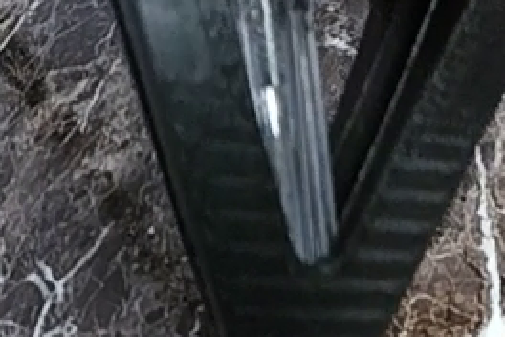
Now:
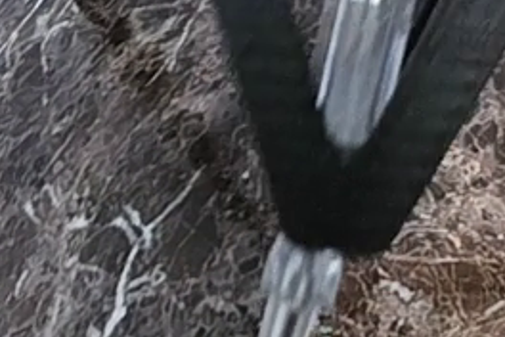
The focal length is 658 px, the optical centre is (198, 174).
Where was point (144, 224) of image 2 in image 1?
[56, 280]
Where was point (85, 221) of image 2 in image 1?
[1, 277]
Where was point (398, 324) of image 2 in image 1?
out of view
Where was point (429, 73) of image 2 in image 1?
moved
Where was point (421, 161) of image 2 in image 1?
moved
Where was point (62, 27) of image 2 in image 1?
out of view
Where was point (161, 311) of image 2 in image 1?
out of view
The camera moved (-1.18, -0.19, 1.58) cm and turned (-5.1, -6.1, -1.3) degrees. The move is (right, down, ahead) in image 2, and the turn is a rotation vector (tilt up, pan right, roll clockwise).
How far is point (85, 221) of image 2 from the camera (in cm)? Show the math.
Match in image 1: (1, 277)
Lens distortion: too large to triangulate
Estimated depth: about 36.1 cm
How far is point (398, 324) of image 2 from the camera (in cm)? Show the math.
Match in image 1: out of view, so can't triangulate
Estimated depth: about 24.6 cm
